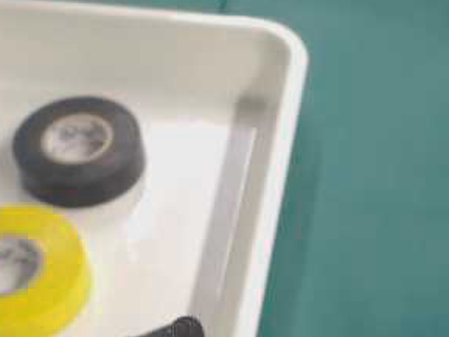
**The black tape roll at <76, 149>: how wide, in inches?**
Probably around 2.5 in.

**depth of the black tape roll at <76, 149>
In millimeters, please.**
Estimated at 522 mm.

